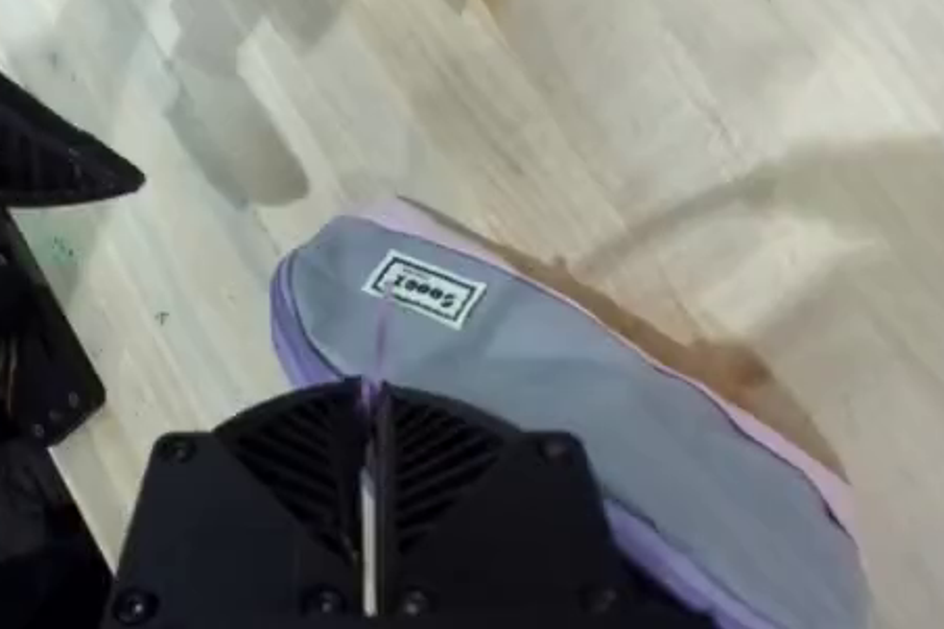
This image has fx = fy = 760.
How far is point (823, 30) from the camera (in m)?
0.241
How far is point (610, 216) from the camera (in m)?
0.283
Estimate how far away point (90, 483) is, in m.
0.461
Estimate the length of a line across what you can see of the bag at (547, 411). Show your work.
Actual size ~ 21.0 cm
Opposite edges: (291, 254), (868, 607)
Apparent size = sqrt((868 - 291)**2 + (607 - 254)**2) = 676 px
